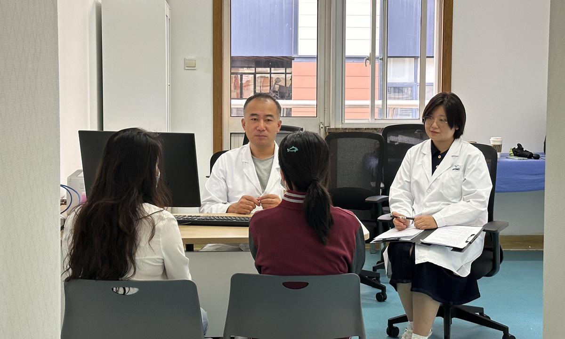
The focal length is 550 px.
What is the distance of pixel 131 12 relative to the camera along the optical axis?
3969 millimetres

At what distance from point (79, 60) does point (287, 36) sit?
6.06 feet

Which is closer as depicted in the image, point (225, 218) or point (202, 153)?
point (225, 218)

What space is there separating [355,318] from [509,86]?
3.67m

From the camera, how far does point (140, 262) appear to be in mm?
1661

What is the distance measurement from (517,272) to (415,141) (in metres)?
1.28

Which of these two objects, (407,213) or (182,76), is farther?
(182,76)

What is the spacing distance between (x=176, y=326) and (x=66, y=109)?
2.17 metres

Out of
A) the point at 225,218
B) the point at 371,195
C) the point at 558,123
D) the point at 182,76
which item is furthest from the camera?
the point at 182,76

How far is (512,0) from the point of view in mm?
4551

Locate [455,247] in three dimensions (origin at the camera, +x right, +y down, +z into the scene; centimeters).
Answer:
(73, 33, 230)

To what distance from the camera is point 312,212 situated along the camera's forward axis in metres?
1.65

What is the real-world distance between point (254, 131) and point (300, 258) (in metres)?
1.22

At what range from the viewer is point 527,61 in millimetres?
4598

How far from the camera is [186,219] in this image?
7.72 ft

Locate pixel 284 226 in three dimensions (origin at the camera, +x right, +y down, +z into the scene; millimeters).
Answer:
(5, 176, 1677)

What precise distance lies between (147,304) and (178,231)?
0.92 ft

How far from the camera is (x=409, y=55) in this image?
4.73 m

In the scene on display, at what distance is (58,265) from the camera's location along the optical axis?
1.16 m

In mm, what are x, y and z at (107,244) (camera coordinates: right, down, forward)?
(-510, 218, 1587)

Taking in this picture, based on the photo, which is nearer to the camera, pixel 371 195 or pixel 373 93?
pixel 371 195

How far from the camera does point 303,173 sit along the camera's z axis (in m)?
1.74

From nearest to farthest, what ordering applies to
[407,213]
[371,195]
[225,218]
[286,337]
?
[286,337], [225,218], [407,213], [371,195]
